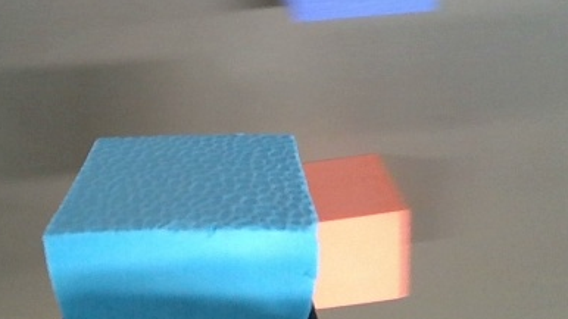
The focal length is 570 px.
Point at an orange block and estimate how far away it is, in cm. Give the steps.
Location: (361, 205)
Edges: (354, 155), (365, 302)
Size in pixels = √((365 - 354)² + (302 - 155)²) = 147 px
Physical size ≈ 8.4 cm
Distance = focal length · physical size / size in pixels = 570 · 8.4 / 147 = 32.6 cm
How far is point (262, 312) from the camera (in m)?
0.129
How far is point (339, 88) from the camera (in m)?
0.325
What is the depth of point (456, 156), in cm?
34.9
